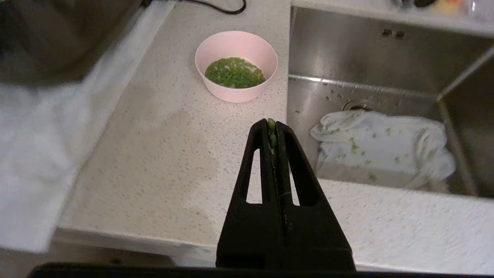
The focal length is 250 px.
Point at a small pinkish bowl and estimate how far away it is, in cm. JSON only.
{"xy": [236, 96], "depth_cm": 33.5}
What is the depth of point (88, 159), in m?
0.308
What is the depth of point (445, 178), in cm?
54.2
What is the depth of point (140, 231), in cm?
26.9
